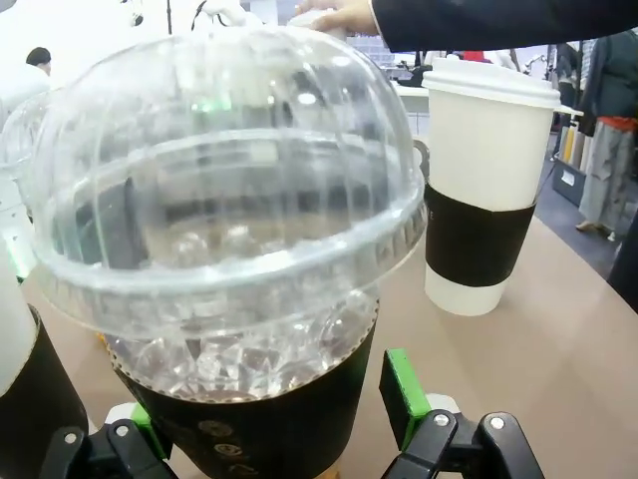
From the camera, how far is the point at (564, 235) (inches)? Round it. 84
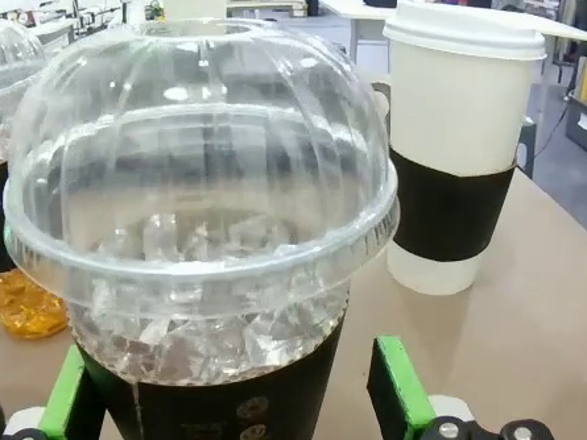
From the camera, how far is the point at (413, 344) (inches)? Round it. 10
